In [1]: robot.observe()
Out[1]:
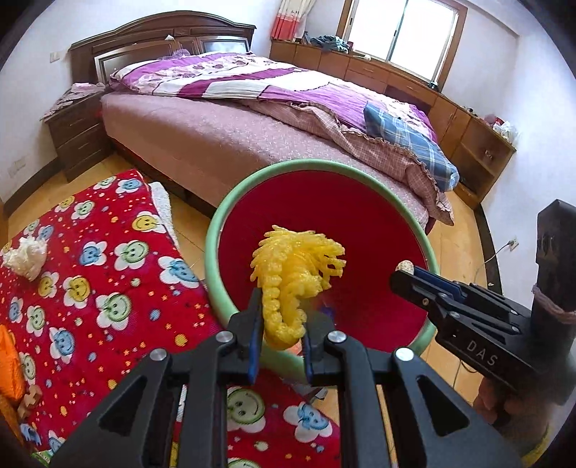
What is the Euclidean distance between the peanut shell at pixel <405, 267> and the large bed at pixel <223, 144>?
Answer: A string stretched from the peanut shell at pixel <405, 267> to the large bed at pixel <223, 144> would measure 60.5 cm.
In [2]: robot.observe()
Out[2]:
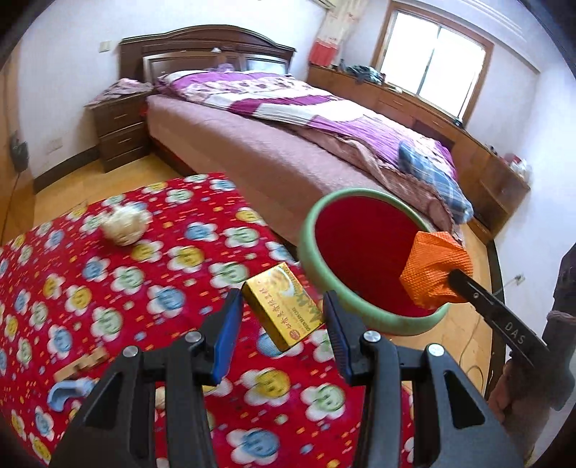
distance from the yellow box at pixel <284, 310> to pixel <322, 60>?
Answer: From the yellow box at pixel <284, 310> to pixel <322, 60> it is 350.2 cm.
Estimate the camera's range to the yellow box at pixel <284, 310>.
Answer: The camera sees the yellow box at pixel <284, 310> at a depth of 10.5 cm.
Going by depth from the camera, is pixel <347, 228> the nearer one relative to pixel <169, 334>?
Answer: nope
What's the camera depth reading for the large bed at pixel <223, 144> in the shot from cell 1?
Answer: Seen from the camera, the large bed at pixel <223, 144> in the shot from cell 1 lies at a depth of 60.1 cm.
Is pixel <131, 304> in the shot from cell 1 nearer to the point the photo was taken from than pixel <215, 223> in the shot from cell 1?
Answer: yep
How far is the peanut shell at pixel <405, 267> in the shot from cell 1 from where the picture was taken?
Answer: The peanut shell at pixel <405, 267> in the shot from cell 1 has a depth from the camera of 16.2 cm.
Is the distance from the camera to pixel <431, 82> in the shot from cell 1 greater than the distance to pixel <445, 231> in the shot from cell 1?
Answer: yep
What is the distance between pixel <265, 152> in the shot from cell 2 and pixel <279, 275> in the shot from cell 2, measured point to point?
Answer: Going straight from pixel <265, 152> in the shot from cell 2 to pixel <279, 275> in the shot from cell 2 covers 71.3 cm.
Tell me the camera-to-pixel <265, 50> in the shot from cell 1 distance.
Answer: Along the camera's viewing axis, pixel <265, 50> in the shot from cell 1 is 224.0 cm out.
